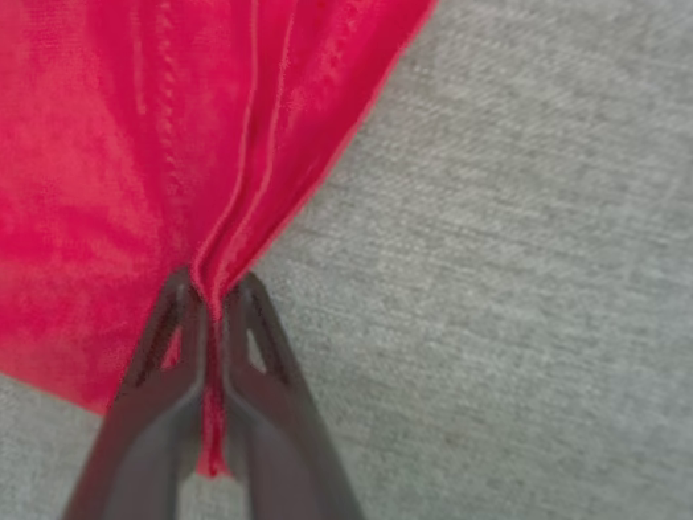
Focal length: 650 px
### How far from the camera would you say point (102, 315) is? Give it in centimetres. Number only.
10.0

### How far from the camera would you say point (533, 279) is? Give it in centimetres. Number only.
10.2

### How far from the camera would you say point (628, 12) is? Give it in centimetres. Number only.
9.4

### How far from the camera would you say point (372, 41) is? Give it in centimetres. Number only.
9.2

